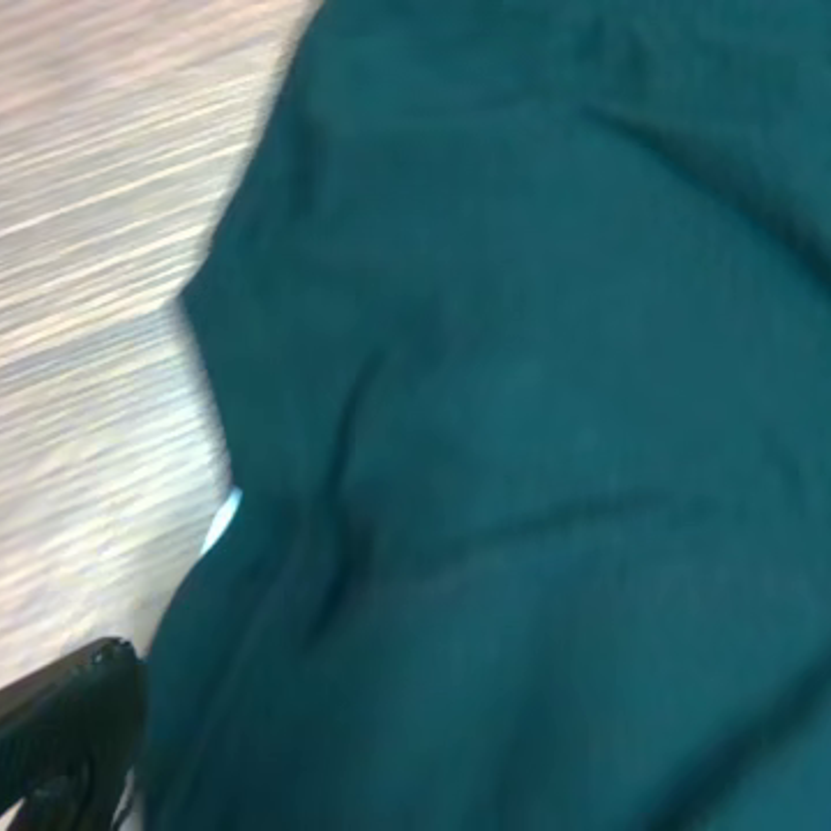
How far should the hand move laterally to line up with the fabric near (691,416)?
6.6 cm to the right.
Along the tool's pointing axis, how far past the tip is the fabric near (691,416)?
17.0 cm.
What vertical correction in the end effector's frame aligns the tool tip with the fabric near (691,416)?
4.5 cm down.
